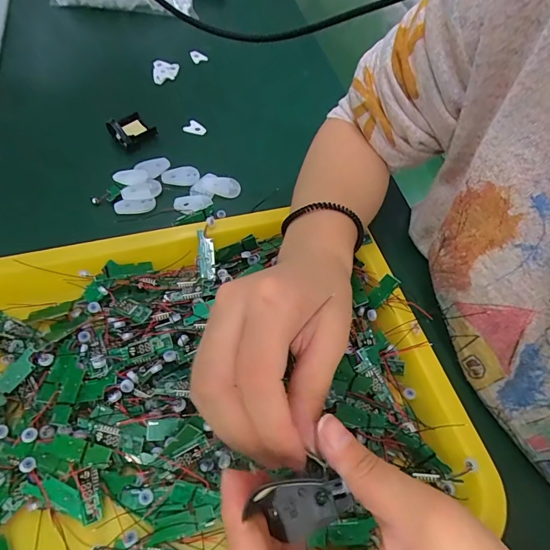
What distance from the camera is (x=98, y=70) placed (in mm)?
644

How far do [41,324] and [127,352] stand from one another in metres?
0.08

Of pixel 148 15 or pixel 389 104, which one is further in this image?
pixel 148 15

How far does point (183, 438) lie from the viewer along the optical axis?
8.99 inches

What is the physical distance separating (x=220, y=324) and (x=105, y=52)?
64.8 centimetres

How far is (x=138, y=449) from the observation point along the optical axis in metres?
0.23

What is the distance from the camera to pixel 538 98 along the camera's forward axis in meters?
0.19

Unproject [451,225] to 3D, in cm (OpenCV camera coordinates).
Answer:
(11.6, -3.3, 25.5)

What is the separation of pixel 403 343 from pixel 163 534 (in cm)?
19.2

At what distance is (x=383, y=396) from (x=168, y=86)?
43.0cm

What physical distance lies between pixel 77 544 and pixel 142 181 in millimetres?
278

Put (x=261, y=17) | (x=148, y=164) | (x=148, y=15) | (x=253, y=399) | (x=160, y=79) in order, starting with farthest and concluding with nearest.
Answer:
(x=261, y=17) → (x=148, y=15) → (x=160, y=79) → (x=148, y=164) → (x=253, y=399)

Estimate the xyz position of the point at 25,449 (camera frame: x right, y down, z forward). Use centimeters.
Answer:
(-14.8, 10.4, 22.8)

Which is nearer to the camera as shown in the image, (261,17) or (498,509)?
(498,509)

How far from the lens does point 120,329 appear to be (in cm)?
28.1

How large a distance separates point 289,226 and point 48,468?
0.21 meters

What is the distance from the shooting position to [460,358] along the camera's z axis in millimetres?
285

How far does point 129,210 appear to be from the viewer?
0.35 metres

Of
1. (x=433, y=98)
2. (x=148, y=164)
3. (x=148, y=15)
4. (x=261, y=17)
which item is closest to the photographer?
(x=433, y=98)

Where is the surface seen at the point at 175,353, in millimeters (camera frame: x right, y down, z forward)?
(-66, 52, 256)

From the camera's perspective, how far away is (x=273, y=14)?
0.71 m

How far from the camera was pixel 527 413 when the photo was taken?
241 mm
